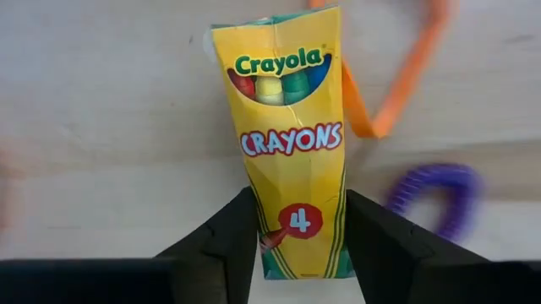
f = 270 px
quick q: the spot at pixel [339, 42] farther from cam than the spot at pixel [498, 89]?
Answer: no
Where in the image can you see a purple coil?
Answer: [439, 194]
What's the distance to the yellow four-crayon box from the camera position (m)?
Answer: roughly 0.077 m
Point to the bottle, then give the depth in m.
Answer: not in frame
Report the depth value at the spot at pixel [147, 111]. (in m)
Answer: roughly 0.101 m
